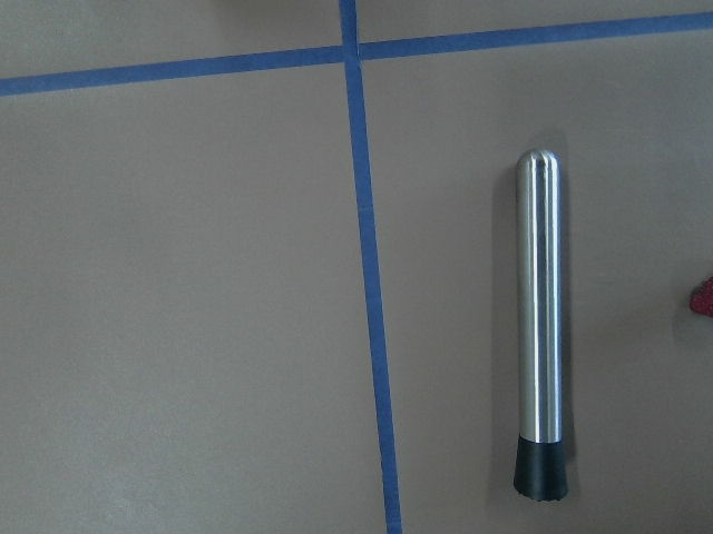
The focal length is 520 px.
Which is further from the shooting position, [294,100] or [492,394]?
[492,394]

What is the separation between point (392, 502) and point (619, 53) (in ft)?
1.024

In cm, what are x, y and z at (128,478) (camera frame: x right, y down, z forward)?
(-14.9, 13.6, 33.7)

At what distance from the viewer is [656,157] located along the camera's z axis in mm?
314

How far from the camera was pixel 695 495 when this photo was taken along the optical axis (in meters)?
0.338

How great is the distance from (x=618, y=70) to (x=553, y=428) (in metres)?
0.218

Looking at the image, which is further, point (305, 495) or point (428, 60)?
point (305, 495)

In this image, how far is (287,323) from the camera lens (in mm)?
325

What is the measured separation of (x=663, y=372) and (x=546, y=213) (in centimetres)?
13.3

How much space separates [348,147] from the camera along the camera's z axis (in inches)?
12.33

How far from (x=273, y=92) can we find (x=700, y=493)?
37.5cm

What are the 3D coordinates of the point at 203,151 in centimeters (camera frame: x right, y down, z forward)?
(-9.3, -7.2, 31.4)

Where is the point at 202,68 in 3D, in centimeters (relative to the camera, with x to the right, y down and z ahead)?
(-9.2, -12.0, 30.8)

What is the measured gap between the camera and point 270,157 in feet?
1.030

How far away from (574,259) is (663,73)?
12.2 cm

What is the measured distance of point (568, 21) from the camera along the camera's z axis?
0.305 metres

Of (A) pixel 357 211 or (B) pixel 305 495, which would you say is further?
(B) pixel 305 495

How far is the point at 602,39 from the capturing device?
1.004 feet

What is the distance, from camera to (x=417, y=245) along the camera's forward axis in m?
0.320

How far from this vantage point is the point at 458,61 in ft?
1.009
